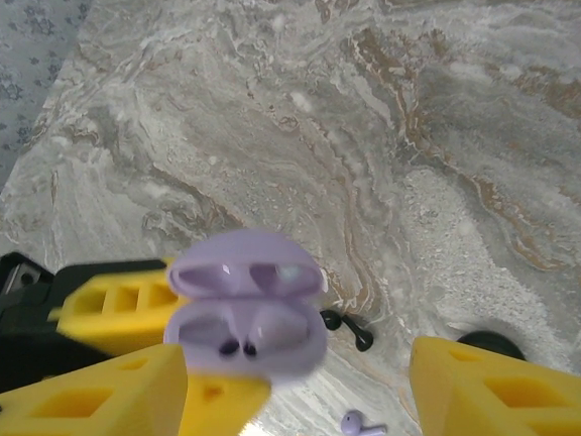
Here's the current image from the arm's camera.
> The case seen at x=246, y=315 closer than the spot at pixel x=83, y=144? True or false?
True
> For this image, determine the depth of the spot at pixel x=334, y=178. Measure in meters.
The z-distance from the camera to the spot at pixel x=334, y=178 is 0.362 meters.
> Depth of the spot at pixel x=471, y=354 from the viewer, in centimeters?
The spot at pixel x=471, y=354 sits 7.9 centimeters from the camera.
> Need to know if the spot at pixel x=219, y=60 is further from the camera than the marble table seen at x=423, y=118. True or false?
True
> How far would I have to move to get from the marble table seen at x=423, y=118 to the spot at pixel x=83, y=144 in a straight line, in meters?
Measured in 3D, the distance from the marble table seen at x=423, y=118 to the spot at pixel x=83, y=144 is 0.442 meters.
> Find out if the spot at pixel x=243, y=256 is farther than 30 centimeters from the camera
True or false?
False
